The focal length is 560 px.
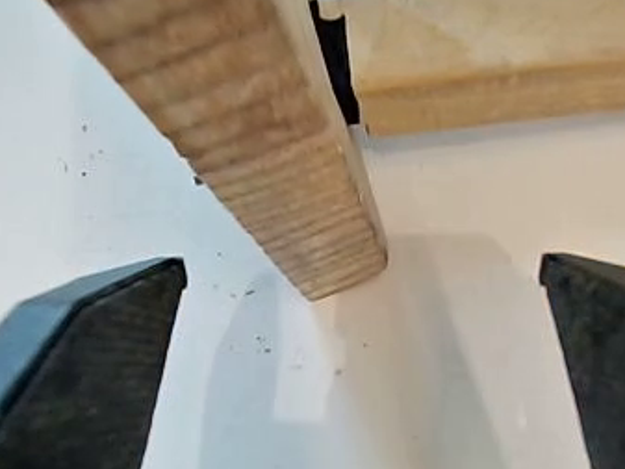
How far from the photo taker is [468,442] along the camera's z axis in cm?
11.2

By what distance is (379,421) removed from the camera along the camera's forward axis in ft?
0.390

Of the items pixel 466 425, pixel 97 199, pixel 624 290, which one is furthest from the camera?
pixel 97 199

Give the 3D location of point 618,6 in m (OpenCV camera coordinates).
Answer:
(0.070, -0.052, 0.121)

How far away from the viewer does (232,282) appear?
14.5cm

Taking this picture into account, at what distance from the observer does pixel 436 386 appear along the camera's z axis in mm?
119

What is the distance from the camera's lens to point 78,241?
0.168 meters

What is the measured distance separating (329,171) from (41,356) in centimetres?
4.8

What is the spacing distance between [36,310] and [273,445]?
0.064 m

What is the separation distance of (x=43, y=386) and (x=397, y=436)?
0.240ft

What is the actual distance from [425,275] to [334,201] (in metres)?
0.043

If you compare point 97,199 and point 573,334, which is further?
point 97,199

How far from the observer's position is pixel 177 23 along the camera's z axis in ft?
0.211

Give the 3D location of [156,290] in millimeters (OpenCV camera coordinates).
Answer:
(-25, 9, 97)

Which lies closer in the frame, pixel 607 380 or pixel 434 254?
pixel 607 380

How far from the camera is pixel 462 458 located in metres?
0.110

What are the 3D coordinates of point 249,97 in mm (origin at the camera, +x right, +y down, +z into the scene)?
(-8, -18, 76)

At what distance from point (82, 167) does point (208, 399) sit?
0.092 meters

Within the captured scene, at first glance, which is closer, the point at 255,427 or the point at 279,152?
the point at 279,152

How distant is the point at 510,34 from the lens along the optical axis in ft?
0.402

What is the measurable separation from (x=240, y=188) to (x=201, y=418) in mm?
62

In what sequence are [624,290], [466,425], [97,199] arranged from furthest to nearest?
[97,199]
[466,425]
[624,290]

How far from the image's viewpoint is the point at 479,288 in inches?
5.02
